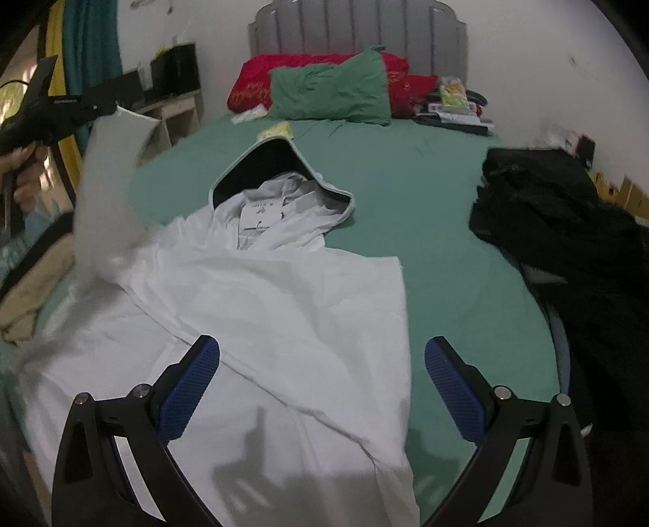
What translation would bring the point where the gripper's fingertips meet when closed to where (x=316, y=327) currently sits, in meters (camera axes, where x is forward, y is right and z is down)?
(0.095, -0.006, 0.017)

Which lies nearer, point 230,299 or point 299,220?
point 230,299

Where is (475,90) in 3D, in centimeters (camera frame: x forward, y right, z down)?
(111.3, 102.2, -119.5)

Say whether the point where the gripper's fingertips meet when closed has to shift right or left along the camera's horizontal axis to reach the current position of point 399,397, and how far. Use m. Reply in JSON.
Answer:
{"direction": "right", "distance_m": 0.059}

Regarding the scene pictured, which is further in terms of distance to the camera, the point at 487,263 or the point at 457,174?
the point at 457,174

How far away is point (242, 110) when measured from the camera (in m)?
1.15

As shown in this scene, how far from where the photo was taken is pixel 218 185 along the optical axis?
1.229 feet

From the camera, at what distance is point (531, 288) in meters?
0.23

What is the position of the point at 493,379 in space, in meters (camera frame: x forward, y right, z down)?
(0.172, 0.155, 0.100)

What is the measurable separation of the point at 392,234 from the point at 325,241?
9.2 cm

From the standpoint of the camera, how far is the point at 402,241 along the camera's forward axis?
0.32 meters

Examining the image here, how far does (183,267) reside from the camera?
29.2cm

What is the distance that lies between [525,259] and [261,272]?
0.33m

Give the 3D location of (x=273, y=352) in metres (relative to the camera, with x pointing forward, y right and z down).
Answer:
(0.209, -0.042, 0.073)

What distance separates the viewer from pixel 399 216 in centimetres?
35.5

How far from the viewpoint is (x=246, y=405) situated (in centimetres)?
17.5

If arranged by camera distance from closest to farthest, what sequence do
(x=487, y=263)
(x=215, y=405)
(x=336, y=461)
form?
(x=336, y=461) → (x=215, y=405) → (x=487, y=263)

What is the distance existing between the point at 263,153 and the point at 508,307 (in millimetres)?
410

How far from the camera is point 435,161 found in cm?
52.4

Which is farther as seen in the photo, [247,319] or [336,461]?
[247,319]

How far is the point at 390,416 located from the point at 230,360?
143mm

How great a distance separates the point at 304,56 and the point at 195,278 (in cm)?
146.2

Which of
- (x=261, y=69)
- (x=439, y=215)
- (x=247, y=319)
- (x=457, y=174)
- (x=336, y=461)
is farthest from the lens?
(x=261, y=69)

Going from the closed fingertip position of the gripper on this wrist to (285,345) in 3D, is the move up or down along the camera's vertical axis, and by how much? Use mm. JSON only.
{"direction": "down", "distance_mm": 31}

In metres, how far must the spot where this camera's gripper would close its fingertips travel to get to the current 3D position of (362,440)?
0.09

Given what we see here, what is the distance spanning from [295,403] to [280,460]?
1.92 inches

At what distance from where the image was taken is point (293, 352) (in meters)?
0.21
